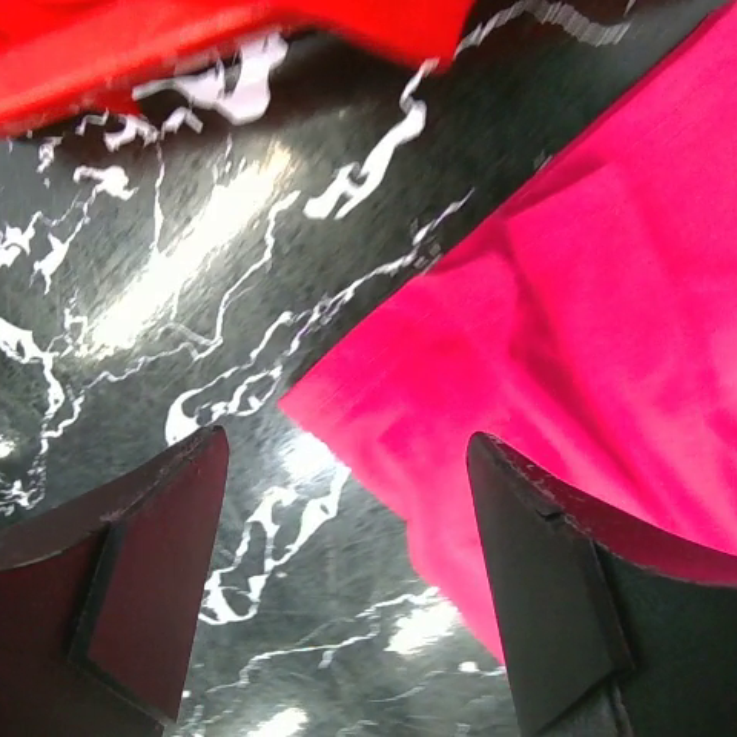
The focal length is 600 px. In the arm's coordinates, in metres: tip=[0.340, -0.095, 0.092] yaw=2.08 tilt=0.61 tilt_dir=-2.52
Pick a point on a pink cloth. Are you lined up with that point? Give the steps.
Pink cloth: pixel (636, 323)
Going straight down, the gripper lands at: (362, 379)
Offset right in the image ≈ 0.095 m
Offset up in the image ≈ 0.021 m
Image right, in the arm's axes = (cos(yaw), sin(yaw)) = (cos(2.08), sin(2.08)) = (-0.487, 0.873)
Image up, in the arm's axes = (-sin(yaw), cos(yaw)) = (-0.873, -0.487)
Move = offset right × image right + offset up × image up = 0.095 × (-0.487, 0.873) + 0.021 × (-0.873, -0.487) = (-0.065, 0.073) m
New position = tip + move = (0.340, -0.095) + (-0.065, 0.073) = (0.275, -0.022) m
Length of the move = √((-0.065)² + 0.073²) = 0.098 m
Lined up (within 0.02 m)? 0.098 ≥ 0.02, so no
